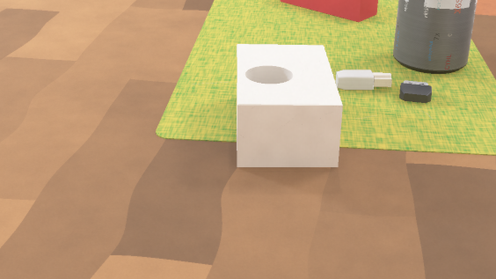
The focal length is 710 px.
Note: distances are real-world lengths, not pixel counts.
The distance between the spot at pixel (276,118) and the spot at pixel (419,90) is 15.9cm.
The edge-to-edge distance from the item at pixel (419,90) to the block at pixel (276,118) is 6.3cm.
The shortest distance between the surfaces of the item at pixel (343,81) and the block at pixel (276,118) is 2.3cm.
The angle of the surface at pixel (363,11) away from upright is 0°.
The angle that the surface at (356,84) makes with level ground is 90°.
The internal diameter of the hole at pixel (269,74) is 3.2cm.
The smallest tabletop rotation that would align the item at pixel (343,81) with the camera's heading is 89°.
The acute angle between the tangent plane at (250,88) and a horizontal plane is 0°.
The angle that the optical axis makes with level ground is 28°.
